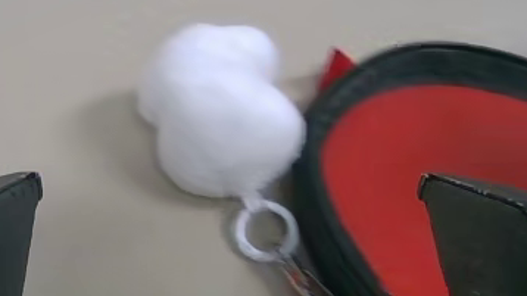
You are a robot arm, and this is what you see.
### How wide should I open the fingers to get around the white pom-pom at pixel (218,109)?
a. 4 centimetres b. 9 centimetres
a. 4 centimetres

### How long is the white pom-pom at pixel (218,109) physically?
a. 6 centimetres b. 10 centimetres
a. 6 centimetres

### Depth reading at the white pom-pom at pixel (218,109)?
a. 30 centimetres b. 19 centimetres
b. 19 centimetres

